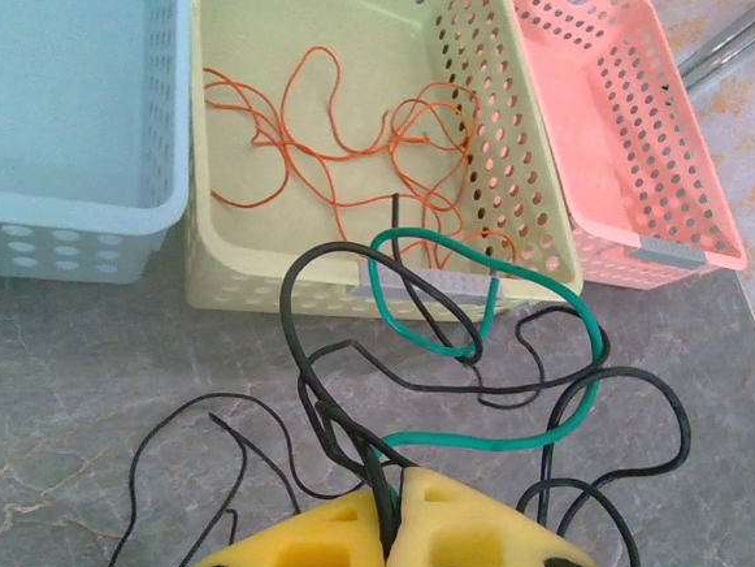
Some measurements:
What's the z-distance of the yellow basket at (395, 46) from the camera? No need to be exact. Reply in plain English.
It's 16 in away.
how much do we translate the arm in the plane normal to the approach direction to target the yellow basket at (395, 46)
No need to be exact. Reply in plain English.
About 0 in right and 3 in up.
To get the blue basket at (81, 98) straight ahead of the gripper, up or down in its camera view? Reply in plain English.
The answer is up.
would 5.2 in of forward travel leave the gripper short of the blue basket at (81, 98)
Write 1 for yes and 0 for no.
1
